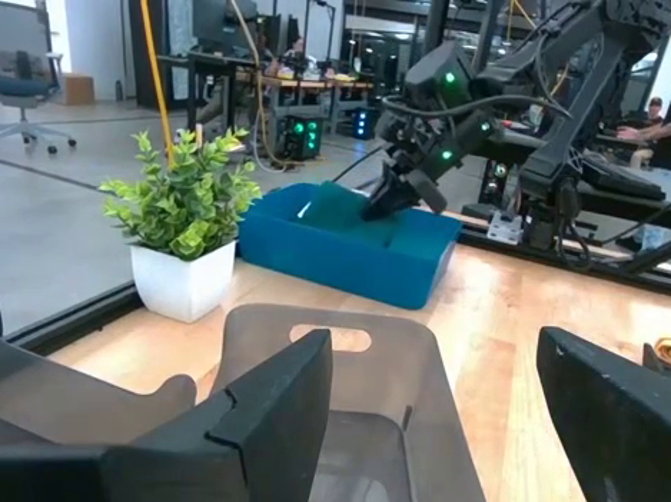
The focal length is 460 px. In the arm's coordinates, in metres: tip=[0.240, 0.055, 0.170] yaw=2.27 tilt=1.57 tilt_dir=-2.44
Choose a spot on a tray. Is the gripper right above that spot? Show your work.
Tray: pixel (359, 258)
Going straight down, the gripper lands: below the picture
Error right in the picture ≈ -0.026 m
Error up in the picture ≈ 0.386 m
Picture right, in the arm's axes = (cos(yaw), sin(yaw)) = (cos(2.27), sin(2.27)) = (-0.644, 0.765)
Picture up, in the arm's axes = (-sin(yaw), cos(yaw)) = (-0.765, -0.644)
Move = error right × picture right + error up × picture up = -0.026 × (-0.644, 0.765) + 0.386 × (-0.765, -0.644) = (-0.279, -0.268) m
Goal = tip + move = (0.240, 0.055) + (-0.279, -0.268) = (-0.039, -0.213) m
Length of the move = √((-0.279)² + (-0.268)²) = 0.387 m
Lined up (within 0.02 m)? 0.387 ≥ 0.02, so no
